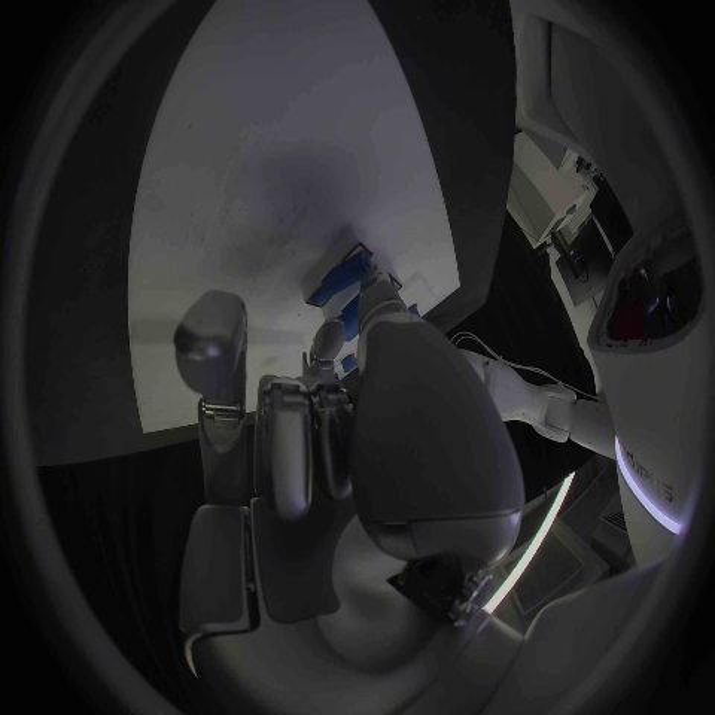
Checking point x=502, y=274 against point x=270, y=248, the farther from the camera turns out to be point x=502, y=274.
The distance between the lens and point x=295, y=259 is twelve centimetres.
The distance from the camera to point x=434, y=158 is ten centimetres.
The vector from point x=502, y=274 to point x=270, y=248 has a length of one hundred thirty-two centimetres.
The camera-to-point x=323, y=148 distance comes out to seven centimetres.
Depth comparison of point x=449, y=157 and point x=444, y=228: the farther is point x=444, y=228.
